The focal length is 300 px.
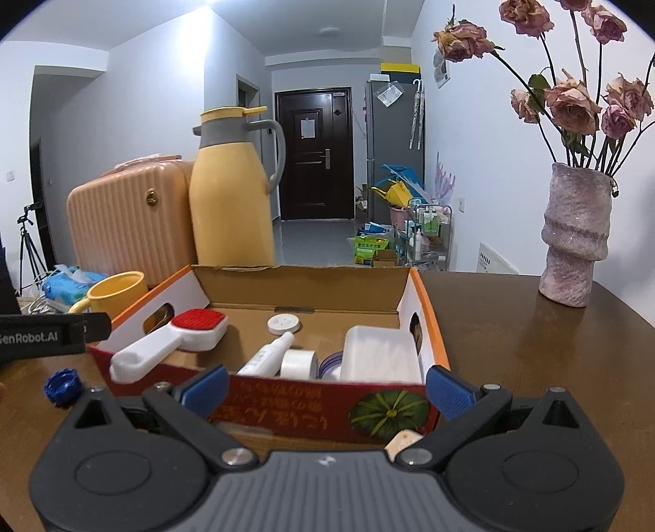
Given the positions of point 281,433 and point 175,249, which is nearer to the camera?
point 281,433

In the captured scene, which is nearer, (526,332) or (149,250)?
(526,332)

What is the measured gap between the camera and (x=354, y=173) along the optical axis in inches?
166.34

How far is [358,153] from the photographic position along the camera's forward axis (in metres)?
4.074

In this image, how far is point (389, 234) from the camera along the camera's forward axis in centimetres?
271.3

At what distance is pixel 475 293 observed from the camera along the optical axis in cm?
47.5

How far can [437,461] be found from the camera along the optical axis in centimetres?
5.5

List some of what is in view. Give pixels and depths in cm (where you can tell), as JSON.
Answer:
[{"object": "box", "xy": [286, 402], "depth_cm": 21.0}, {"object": "blue cap", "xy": [63, 387]}]

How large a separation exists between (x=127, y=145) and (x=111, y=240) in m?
2.876

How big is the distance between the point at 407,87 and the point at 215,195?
2.785m

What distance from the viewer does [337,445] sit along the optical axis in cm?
22.4

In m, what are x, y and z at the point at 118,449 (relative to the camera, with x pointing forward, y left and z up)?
(0.049, 0.046, -0.034)

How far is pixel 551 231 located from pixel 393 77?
2.836 m

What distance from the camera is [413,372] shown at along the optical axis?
0.224m

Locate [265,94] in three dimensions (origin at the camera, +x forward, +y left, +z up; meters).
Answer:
(3.647, 0.923, 2.905)

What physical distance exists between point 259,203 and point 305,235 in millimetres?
3519

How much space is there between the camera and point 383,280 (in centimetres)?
40.0

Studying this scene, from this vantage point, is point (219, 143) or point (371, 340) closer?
point (371, 340)
